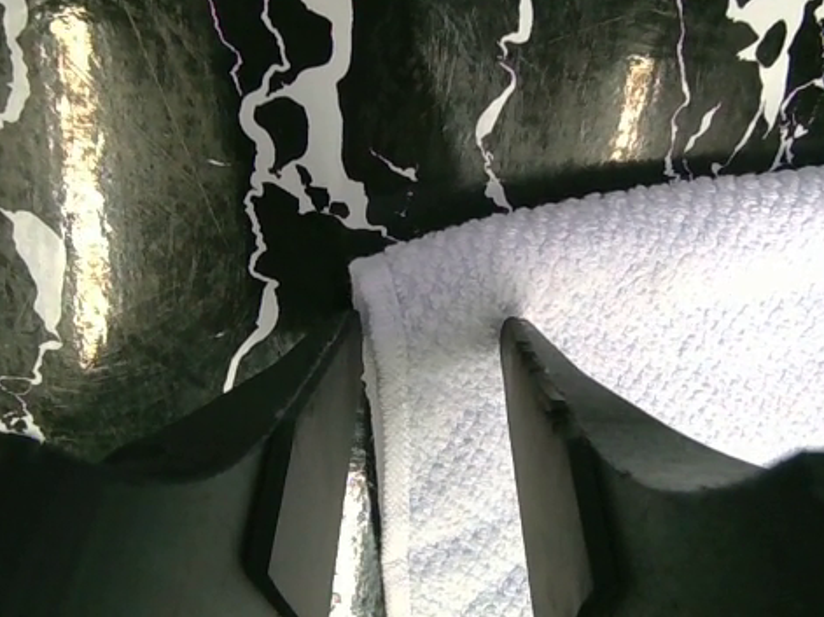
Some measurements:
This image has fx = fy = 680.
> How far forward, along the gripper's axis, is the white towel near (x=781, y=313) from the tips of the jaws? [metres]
0.017 metres
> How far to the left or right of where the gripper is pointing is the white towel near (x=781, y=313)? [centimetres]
right: 8.8 centimetres
